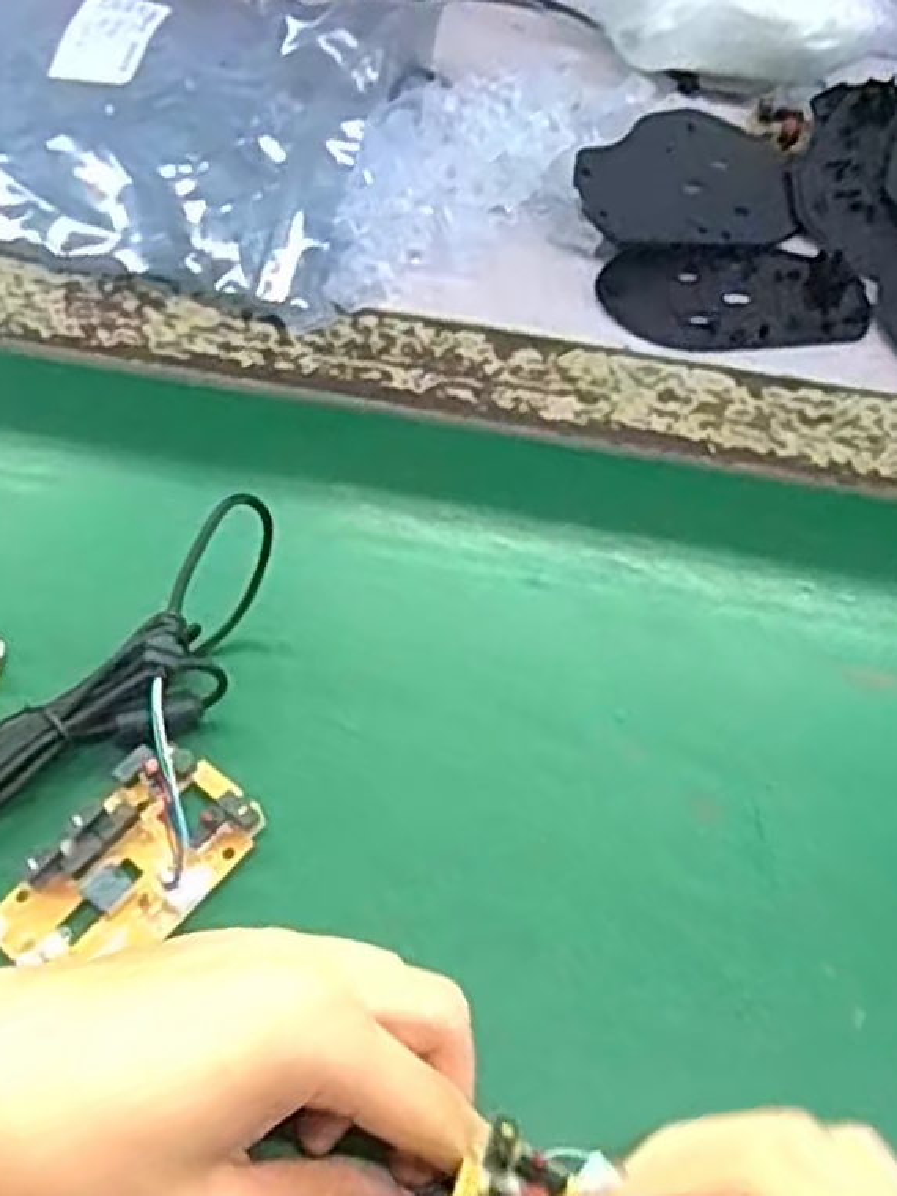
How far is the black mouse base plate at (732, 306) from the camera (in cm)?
48.3
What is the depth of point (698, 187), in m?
0.508
